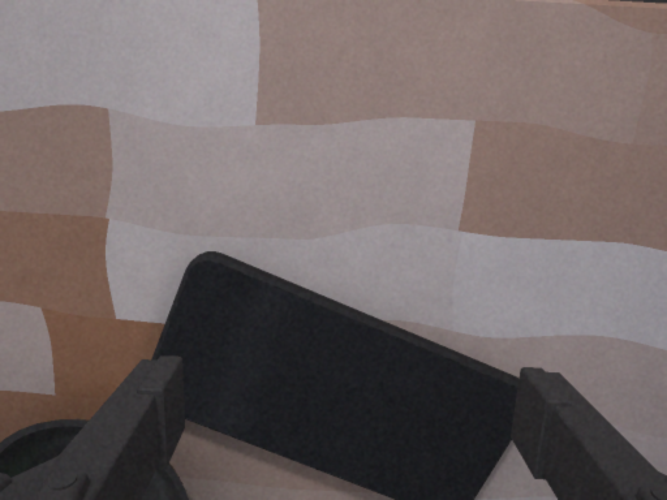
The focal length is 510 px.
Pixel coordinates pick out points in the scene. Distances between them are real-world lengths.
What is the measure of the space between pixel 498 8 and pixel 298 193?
0.09 metres

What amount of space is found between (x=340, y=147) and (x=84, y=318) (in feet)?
0.41

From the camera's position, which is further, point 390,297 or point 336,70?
point 390,297

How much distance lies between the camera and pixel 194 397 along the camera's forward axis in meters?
0.20

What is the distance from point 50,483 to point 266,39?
0.477ft

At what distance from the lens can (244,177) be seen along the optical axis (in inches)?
7.43

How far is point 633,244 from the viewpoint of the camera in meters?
0.19

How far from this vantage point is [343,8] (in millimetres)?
173

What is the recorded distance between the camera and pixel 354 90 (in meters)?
0.18

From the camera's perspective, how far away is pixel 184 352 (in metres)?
0.20

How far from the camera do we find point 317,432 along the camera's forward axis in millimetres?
209

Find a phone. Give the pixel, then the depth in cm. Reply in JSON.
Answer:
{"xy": [334, 384], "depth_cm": 20.2}

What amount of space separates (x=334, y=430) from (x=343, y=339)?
41 mm

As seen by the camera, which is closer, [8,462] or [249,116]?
[249,116]

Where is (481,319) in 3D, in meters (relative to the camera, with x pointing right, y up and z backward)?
(0.059, -0.028, -0.203)

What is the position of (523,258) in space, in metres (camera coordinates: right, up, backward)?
(0.073, -0.003, -0.195)

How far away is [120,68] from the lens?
0.18 metres
